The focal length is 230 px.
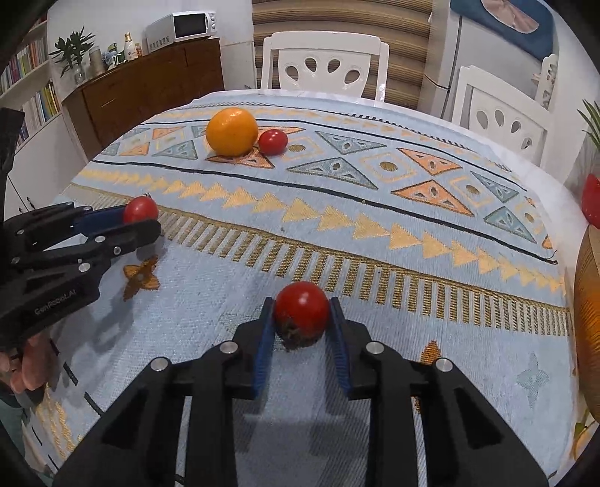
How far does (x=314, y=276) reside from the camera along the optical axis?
143 millimetres

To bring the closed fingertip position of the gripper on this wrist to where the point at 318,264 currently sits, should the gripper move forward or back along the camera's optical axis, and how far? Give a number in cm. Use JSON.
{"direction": "forward", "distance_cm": 1.9}

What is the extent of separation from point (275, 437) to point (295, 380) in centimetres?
3.3

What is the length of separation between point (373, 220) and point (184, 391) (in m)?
0.163

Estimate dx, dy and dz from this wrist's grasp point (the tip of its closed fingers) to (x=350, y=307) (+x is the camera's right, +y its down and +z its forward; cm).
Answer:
(2.8, -0.2, 0.0)

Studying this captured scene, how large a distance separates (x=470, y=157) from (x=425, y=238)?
200 mm

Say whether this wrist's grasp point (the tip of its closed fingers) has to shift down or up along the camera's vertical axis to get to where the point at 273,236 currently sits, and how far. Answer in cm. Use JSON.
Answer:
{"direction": "up", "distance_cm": 4.4}

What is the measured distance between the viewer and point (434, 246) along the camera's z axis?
0.156 metres

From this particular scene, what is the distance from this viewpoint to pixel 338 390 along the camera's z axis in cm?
10.0

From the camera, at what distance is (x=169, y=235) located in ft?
0.541

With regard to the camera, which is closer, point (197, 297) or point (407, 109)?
point (197, 297)

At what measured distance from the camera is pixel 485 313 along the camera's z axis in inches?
4.66

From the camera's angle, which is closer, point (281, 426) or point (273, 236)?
point (281, 426)

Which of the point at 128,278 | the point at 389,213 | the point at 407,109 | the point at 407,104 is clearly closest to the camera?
the point at 128,278

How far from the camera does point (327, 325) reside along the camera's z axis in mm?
114

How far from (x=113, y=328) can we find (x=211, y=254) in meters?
0.094

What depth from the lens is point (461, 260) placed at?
0.147 meters

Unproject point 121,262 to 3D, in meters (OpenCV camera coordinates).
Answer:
(-0.147, 0.012, 0.148)

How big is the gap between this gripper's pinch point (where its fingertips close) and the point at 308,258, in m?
0.037

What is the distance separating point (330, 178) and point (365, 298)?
118mm

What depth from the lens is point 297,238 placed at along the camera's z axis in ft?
0.531

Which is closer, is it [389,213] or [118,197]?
[389,213]

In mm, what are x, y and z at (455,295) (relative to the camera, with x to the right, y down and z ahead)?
(105, 32, 130)

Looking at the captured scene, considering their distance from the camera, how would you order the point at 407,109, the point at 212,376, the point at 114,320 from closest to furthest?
the point at 212,376
the point at 114,320
the point at 407,109

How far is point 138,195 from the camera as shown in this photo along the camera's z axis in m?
0.200

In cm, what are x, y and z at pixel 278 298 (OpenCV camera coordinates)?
(-1.1, 2.5, 11.5)

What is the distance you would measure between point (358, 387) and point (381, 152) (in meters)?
0.239
